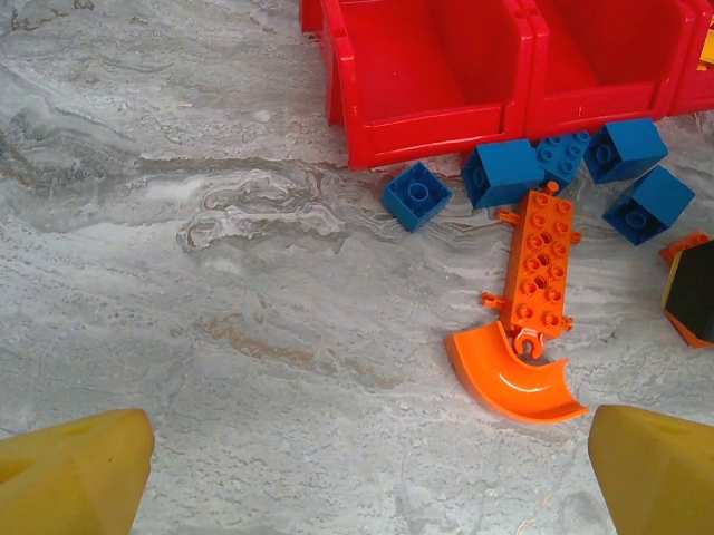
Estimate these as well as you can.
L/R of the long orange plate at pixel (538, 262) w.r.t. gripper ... Right
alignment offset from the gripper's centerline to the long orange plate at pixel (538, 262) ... 10.6cm to the right, 4.2cm down
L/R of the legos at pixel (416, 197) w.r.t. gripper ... Right
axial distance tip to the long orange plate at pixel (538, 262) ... 18.0cm
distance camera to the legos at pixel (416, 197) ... 28.8cm
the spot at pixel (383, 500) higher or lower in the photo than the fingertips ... Lower
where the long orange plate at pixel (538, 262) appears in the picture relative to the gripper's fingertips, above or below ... Above
